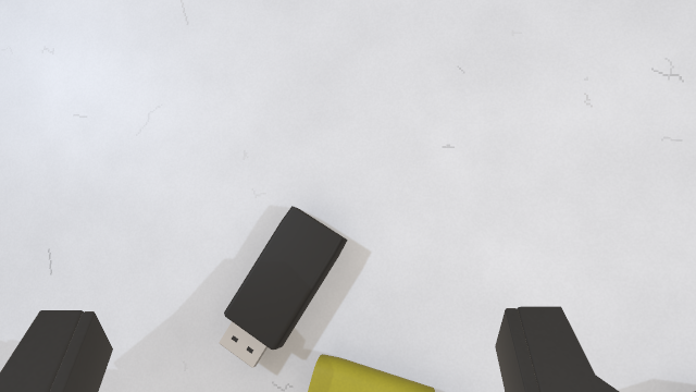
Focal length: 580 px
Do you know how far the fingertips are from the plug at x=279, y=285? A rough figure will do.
3 in
